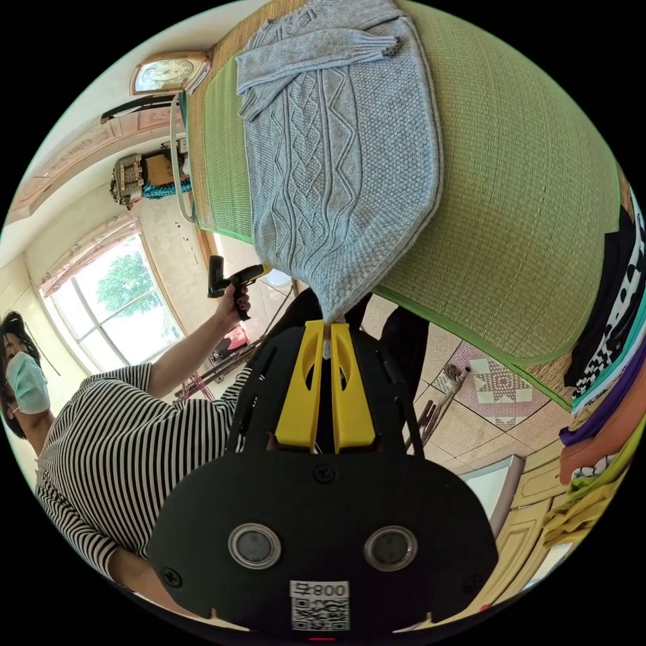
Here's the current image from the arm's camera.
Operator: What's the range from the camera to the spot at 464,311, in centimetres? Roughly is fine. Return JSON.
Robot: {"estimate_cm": 21}
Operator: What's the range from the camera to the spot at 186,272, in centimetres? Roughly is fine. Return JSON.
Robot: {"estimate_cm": 247}
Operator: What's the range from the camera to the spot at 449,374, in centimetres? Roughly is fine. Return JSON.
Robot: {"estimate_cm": 84}
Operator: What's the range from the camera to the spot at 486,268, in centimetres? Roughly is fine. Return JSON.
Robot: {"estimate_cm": 17}
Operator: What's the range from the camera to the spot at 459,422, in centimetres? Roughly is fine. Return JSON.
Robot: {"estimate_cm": 90}
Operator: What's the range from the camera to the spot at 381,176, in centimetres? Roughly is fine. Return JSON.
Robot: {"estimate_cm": 20}
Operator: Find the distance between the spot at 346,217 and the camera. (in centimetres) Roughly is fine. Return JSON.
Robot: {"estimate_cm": 26}
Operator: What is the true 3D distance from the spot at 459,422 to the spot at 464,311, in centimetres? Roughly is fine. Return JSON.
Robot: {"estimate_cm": 112}
